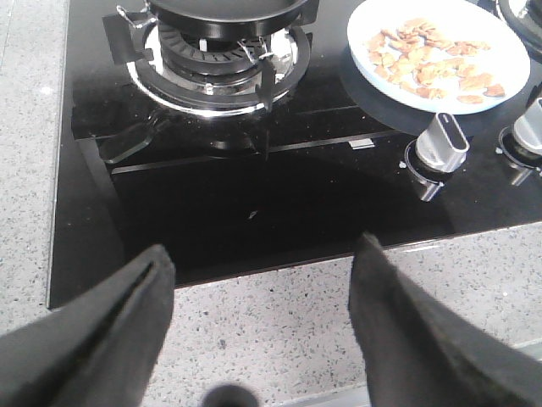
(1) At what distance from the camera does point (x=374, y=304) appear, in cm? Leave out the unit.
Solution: 10.2
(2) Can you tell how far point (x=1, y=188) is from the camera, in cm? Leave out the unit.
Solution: 32.9
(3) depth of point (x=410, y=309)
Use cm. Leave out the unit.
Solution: 8.5
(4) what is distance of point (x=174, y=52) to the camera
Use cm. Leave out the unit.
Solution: 37.7
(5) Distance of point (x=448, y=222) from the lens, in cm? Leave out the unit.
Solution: 33.5
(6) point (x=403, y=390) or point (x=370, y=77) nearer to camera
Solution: point (x=403, y=390)
